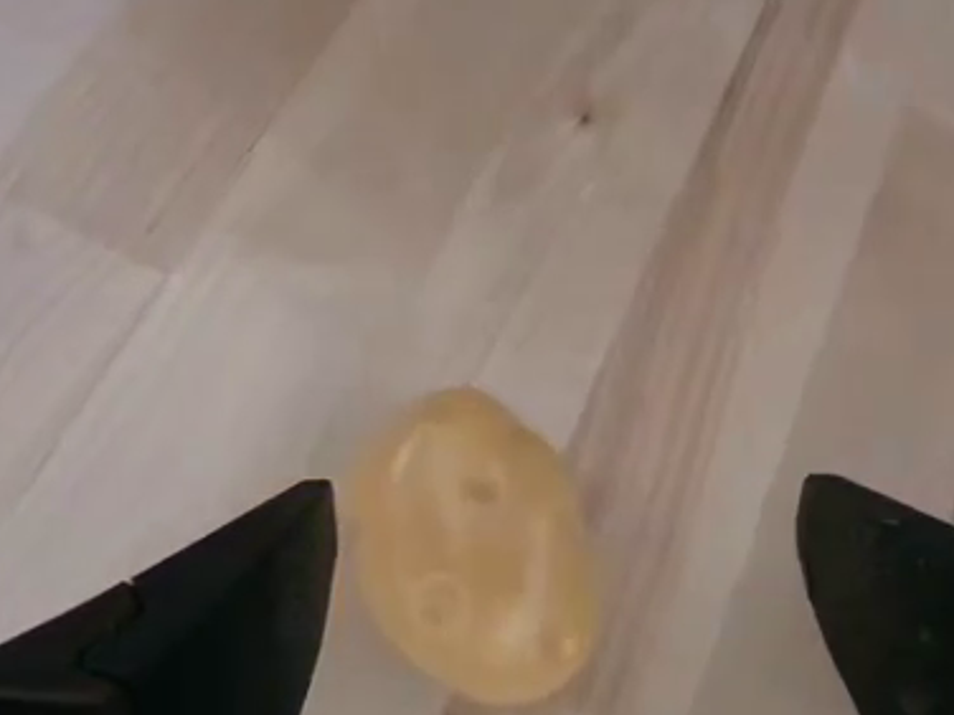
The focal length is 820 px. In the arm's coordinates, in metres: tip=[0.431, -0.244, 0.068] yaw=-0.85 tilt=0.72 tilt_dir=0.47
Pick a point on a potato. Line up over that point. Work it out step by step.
Potato: pixel (468, 541)
Where the gripper would land: (493, 548)
Offset right in the picture ≈ -0.004 m
Offset up in the picture ≈ 0.001 m
Picture right, in the arm's axes = (cos(yaw), sin(yaw)) = (cos(-0.85), sin(-0.85)) = (0.660, -0.751)
Picture up, in the arm's axes = (-sin(yaw), cos(yaw)) = (0.751, 0.660)
Move = offset right × picture right + offset up × picture up = -0.004 × (0.660, -0.751) + 0.001 × (0.751, 0.660) = (-0.002, 0.004) m
New position = tip + move = (0.431, -0.244) + (-0.002, 0.004) = (0.429, -0.240) m
Distance to move = √((-0.002)² + 0.004²) = 0.004 m
Lined up already (within 0.02 m)? 0.004 < 0.02, so yes
